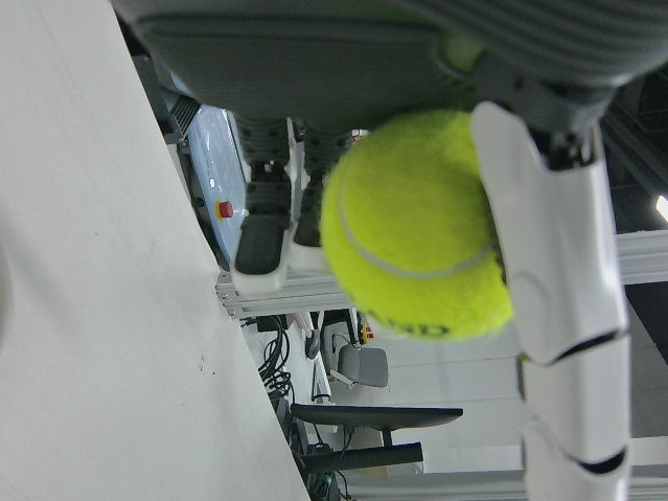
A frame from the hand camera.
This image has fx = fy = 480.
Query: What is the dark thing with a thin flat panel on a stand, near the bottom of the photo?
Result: It looks like a computer monitor, seen tilted on its side.
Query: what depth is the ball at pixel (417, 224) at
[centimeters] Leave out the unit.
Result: 9.8
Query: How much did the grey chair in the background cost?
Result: I can't tell the chair's price from a photo.
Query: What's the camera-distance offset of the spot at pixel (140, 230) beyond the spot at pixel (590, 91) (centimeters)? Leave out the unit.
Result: 42.6
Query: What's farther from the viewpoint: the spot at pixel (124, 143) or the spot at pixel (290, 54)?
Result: spot at pixel (124, 143)
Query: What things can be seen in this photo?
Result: A tennis ball, robot fingers, a white surface, a monitor, a chair, cables and a red button.
